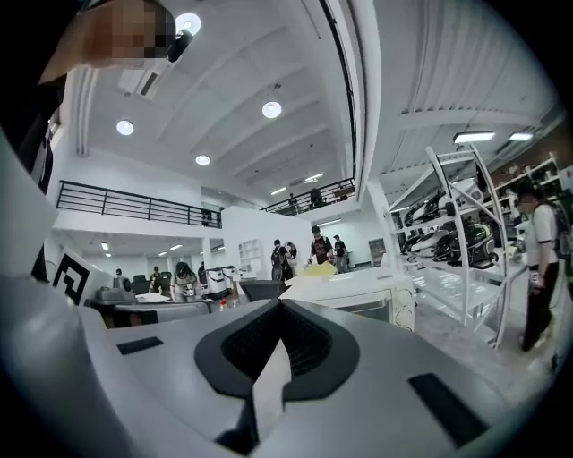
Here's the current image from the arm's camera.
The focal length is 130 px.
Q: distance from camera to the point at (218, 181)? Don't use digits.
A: eighteen feet
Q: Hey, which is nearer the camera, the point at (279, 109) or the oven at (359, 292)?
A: the oven at (359, 292)
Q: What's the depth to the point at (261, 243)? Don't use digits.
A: fifteen feet
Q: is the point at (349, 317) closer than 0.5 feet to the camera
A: yes
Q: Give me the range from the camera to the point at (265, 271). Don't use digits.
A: fourteen feet
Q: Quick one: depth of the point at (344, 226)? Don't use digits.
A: seventeen feet
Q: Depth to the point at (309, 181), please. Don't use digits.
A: nineteen feet
